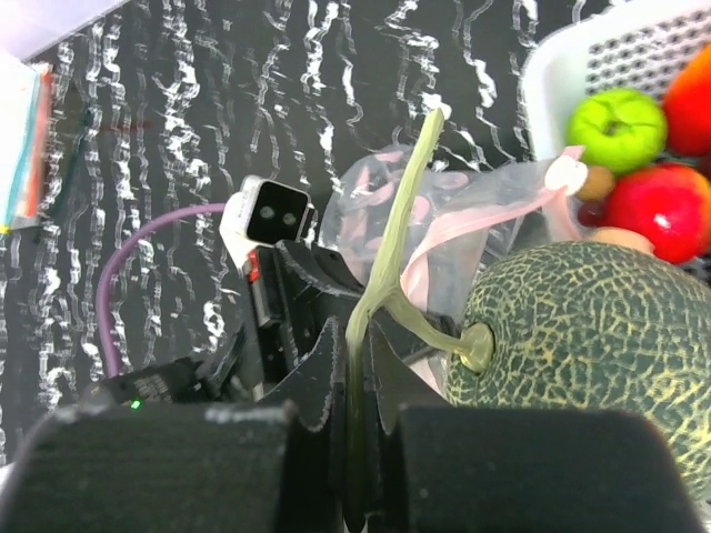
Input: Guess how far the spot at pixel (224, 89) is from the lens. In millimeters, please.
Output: Approximately 565 millimeters.
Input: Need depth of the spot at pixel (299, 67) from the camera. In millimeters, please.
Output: Around 523 millimeters.
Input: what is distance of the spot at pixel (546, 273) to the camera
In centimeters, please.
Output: Around 17.1 centimeters.
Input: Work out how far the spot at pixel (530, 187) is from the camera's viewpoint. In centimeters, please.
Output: Close to 20.3 centimeters.
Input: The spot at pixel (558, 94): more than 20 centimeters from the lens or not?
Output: yes
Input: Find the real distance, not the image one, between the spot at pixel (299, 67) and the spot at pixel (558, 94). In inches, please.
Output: It's about 12.6 inches.
